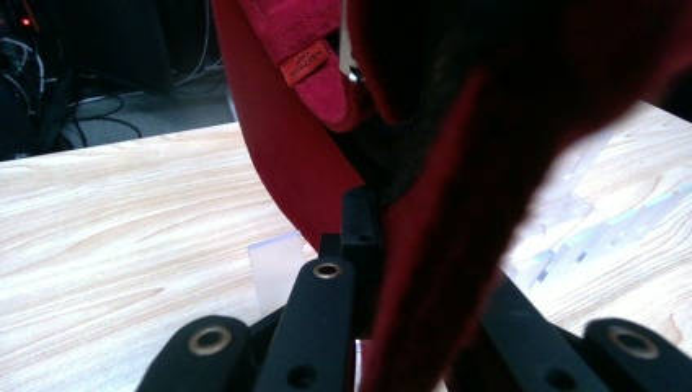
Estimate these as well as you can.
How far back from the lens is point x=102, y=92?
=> approximately 155.3 centimetres
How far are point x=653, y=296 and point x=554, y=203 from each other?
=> approximately 9.6 centimetres
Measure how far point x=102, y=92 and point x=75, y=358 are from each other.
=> approximately 175.3 centimetres
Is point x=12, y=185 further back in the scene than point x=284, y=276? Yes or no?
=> yes
